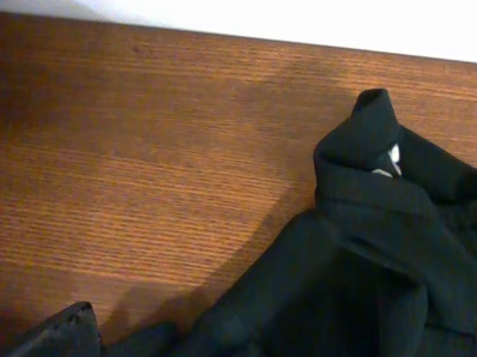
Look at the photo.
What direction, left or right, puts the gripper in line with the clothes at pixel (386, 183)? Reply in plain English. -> My answer: right.
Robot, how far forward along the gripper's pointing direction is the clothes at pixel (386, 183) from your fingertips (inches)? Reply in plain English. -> Approx. 4.4 inches.
